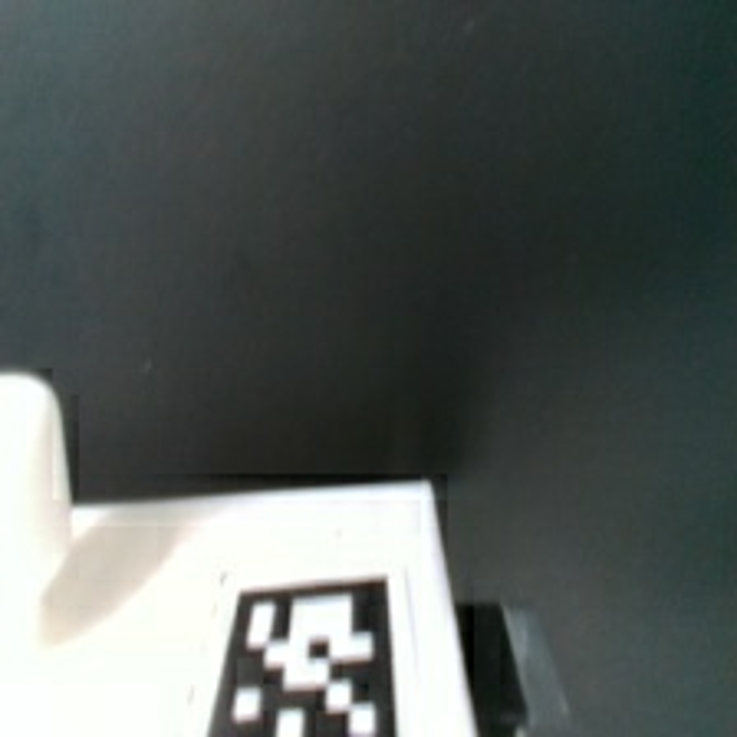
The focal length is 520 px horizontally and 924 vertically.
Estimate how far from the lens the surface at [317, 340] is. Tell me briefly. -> 97 mm or so.
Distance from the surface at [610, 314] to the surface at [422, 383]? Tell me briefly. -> 36 mm or so.
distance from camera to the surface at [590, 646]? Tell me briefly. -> Estimated at 108 mm.
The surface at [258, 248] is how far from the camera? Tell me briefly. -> 94 mm, roughly.
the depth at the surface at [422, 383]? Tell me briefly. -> 99 mm from the camera.
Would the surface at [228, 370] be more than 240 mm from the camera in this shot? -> No.
